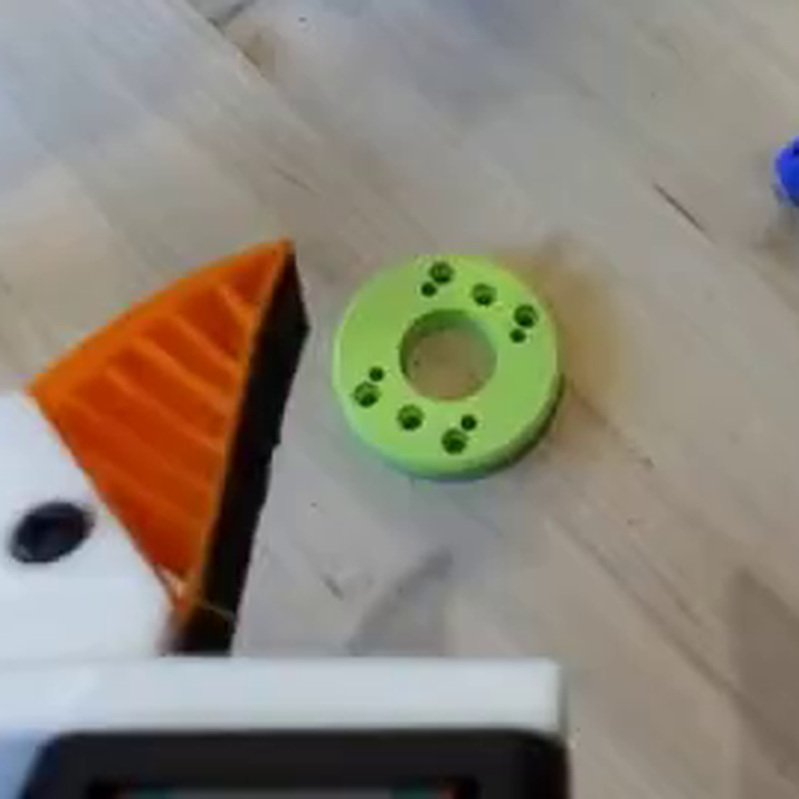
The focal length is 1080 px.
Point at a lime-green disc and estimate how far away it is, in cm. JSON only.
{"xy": [436, 439], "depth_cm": 40.7}
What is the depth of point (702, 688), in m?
0.394
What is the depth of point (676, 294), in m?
0.460
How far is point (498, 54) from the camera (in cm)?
50.6
